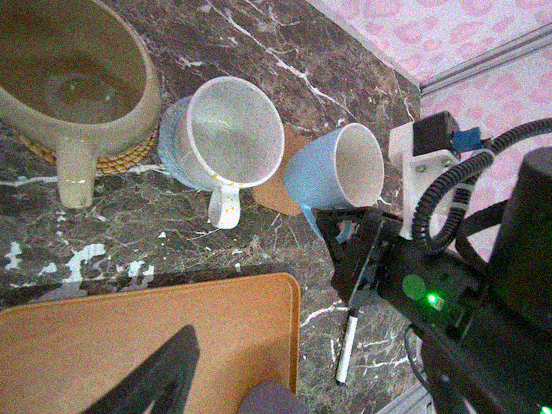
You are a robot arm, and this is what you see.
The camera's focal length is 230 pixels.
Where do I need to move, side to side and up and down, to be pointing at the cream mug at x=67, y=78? Left 21.5 centimeters / up 9.1 centimeters
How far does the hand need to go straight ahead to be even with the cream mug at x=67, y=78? Roughly 17.8 centimeters
